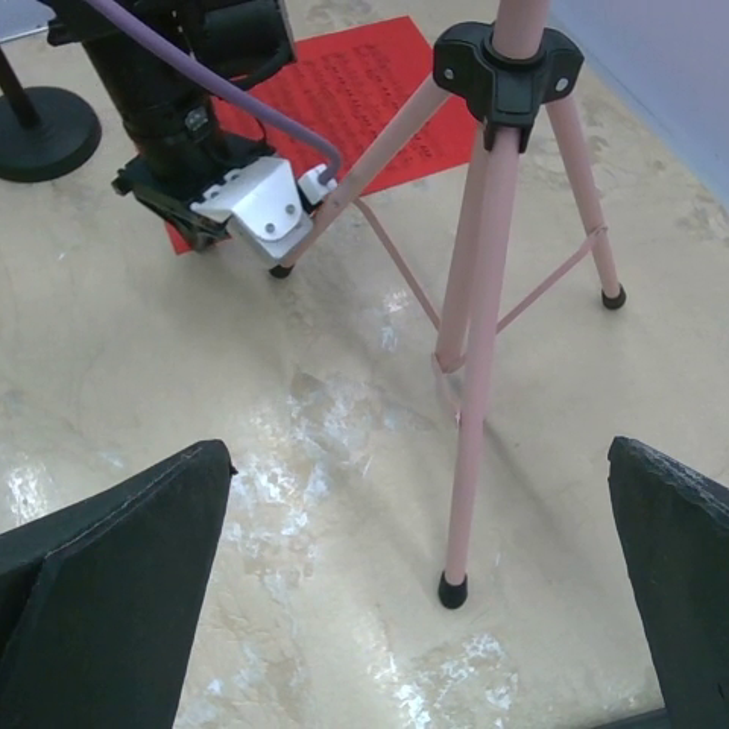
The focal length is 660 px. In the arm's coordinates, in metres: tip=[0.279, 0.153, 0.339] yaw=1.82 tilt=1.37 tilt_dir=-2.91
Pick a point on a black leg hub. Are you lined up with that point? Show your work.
Black leg hub: pixel (506, 87)
Going straight down, the gripper lands at: (378, 681)
Gap right in the picture: about 0.036 m
Gap up in the picture: about 0.175 m
Picture right, in the arm's axes = (cos(yaw), sin(yaw)) = (cos(1.82), sin(1.82)) = (-0.247, 0.969)
Picture up, in the arm's axes = (-sin(yaw), cos(yaw)) = (-0.969, -0.247)
Move = gap right * picture right + gap up * picture up = 0.036 * (-0.247, 0.969) + 0.175 * (-0.969, -0.247) = (-0.178, -0.008) m
Target = tip + move = (0.279, 0.153) + (-0.178, -0.008) = (0.101, 0.145) m
Distance to move = sqrt((-0.178)^2 + (-0.008)^2) = 0.178 m
Lined up (within 0.02 m)? 0.178 >= 0.02, so no
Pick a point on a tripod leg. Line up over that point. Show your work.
Tripod leg: pixel (501, 166)
Going straight down, the gripper lands at: (378, 681)
Gap right in the picture: about 0.039 m
Gap up in the picture: about 0.160 m
Picture right, in the arm's axes = (cos(yaw), sin(yaw)) = (cos(1.82), sin(1.82)) = (-0.247, 0.969)
Picture up, in the arm's axes = (-sin(yaw), cos(yaw)) = (-0.969, -0.247)
Move = gap right * picture right + gap up * picture up = 0.039 * (-0.247, 0.969) + 0.160 * (-0.969, -0.247) = (-0.165, -0.002) m
Target = tip + move = (0.279, 0.153) + (-0.165, -0.002) = (0.114, 0.151) m
Distance to move = sqrt((-0.165)^2 + (-0.002)^2) = 0.165 m
Lined up already (within 0.02 m)? 0.165 >= 0.02, so no
